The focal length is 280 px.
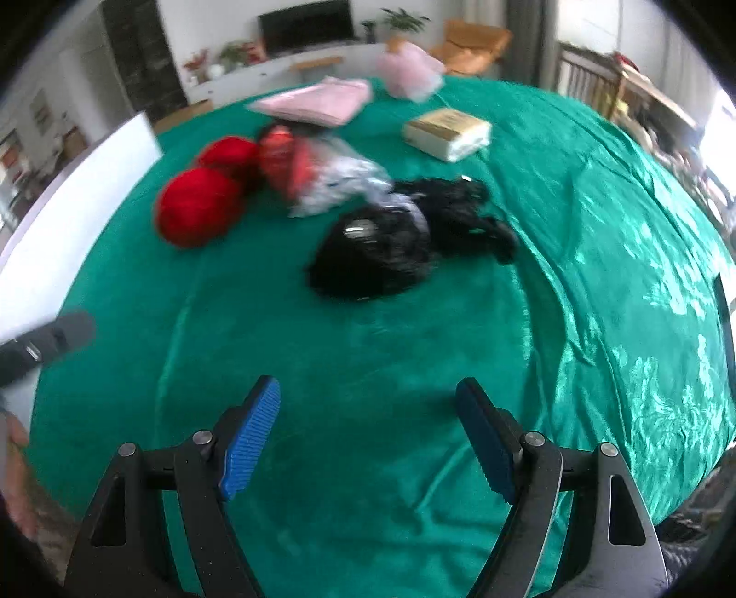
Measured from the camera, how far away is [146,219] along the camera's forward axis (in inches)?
9.81

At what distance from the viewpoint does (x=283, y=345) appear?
151mm

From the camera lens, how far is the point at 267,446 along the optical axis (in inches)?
4.70

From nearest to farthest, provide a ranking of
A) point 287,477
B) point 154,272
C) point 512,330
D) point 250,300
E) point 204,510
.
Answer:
1. point 204,510
2. point 287,477
3. point 512,330
4. point 250,300
5. point 154,272

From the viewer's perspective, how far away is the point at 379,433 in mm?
121

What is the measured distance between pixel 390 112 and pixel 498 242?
0.286 meters

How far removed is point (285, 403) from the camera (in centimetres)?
13.3

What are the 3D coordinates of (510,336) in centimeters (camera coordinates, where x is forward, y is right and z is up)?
(14.0, 7.9, -1.6)

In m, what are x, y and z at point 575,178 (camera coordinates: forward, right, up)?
(0.222, 0.228, 0.137)

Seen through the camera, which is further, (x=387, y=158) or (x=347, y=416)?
(x=387, y=158)

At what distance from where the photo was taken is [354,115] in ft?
1.047

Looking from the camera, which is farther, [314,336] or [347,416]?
[314,336]

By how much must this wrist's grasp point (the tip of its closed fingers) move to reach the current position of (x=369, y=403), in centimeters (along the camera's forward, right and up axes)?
(0.1, 0.1, -1.0)

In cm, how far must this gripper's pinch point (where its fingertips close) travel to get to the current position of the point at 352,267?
5.5

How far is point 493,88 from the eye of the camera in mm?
402

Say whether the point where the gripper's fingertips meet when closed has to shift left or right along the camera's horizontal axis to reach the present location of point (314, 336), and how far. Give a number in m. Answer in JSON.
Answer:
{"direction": "left", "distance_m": 0.028}

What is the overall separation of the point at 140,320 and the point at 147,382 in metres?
0.058

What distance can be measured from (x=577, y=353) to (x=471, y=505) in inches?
3.96

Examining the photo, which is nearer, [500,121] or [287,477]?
[287,477]

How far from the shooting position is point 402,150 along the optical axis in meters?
0.252

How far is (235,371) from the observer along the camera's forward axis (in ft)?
0.472

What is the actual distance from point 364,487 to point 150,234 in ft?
0.983

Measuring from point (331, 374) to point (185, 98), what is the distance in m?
3.386

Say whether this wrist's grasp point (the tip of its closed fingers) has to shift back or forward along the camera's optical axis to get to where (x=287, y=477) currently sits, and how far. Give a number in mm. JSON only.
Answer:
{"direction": "back", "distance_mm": 19}

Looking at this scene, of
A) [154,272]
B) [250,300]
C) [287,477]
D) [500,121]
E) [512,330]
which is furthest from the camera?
[500,121]

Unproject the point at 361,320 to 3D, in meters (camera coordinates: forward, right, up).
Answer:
(0.153, -0.001, -0.008)

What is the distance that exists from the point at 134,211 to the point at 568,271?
18.27 inches
